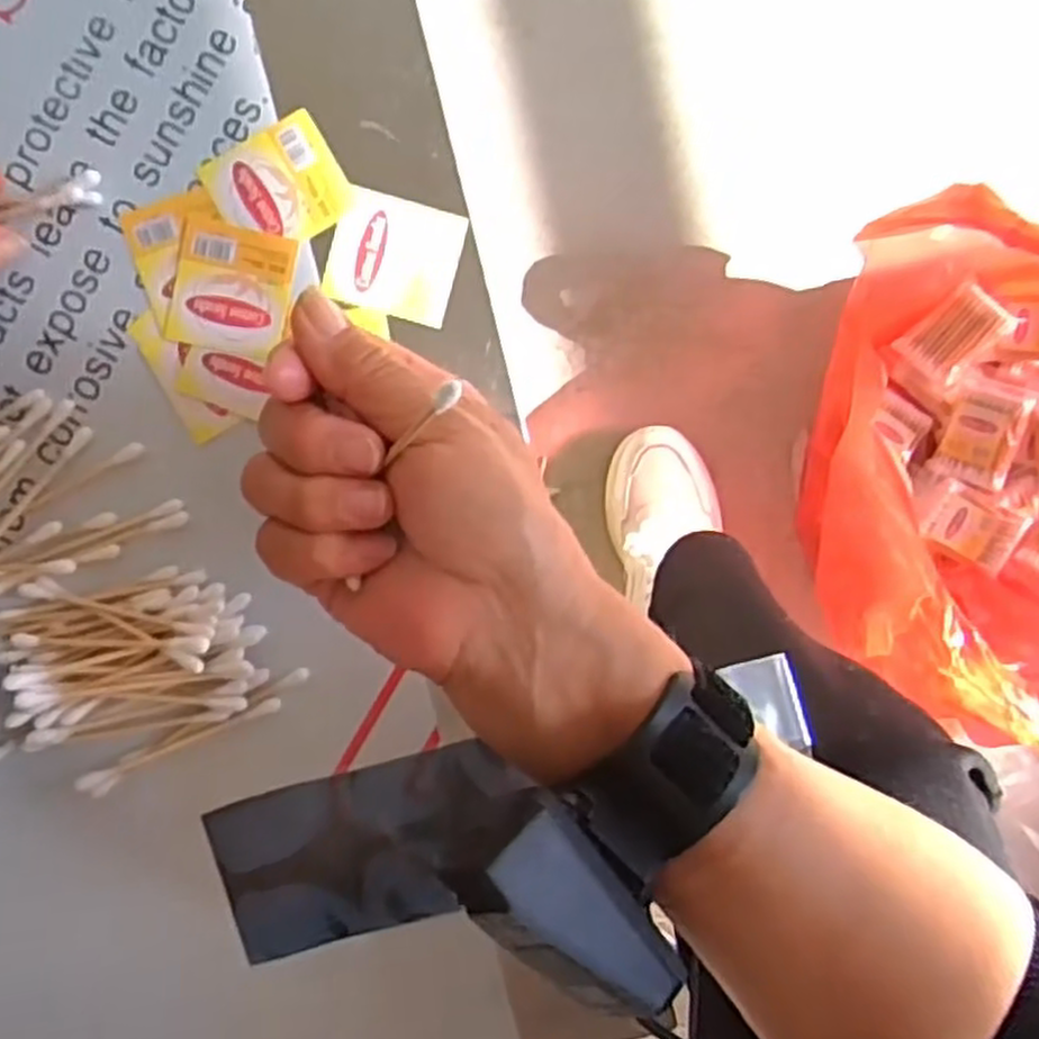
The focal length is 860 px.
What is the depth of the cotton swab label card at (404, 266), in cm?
30.2
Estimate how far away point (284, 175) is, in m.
0.296
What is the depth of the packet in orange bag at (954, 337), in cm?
70.4
